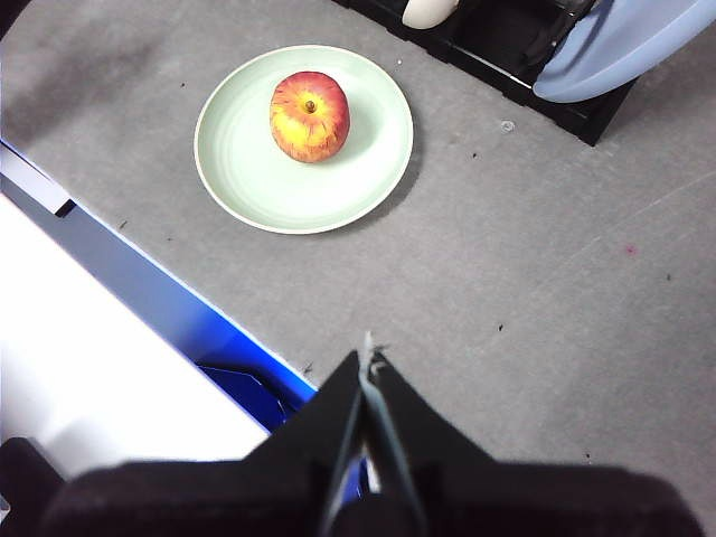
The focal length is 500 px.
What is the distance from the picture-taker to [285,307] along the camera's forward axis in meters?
0.430

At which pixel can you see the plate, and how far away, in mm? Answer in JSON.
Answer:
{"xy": [369, 168], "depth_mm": 463}

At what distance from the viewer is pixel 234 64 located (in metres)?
0.518

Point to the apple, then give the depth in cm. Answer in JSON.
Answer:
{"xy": [309, 116], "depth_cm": 41.6}

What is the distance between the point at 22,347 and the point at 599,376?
1.492 ft

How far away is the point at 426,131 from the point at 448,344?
0.206m

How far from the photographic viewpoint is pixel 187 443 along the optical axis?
370 millimetres

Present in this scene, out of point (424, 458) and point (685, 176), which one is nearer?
point (424, 458)

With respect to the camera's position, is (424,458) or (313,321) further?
(313,321)

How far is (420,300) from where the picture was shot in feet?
1.402

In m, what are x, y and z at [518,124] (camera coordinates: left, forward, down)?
(-0.144, 0.480, -0.135)

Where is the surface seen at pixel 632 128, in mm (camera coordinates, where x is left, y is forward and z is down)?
(-247, 472, -130)

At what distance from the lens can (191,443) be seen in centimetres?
37.0

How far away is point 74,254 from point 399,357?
0.997 feet

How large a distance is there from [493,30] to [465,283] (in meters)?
0.264

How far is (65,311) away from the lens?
0.409 meters

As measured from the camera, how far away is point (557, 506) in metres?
0.053

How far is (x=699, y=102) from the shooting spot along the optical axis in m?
0.479

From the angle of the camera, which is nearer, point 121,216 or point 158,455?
point 158,455
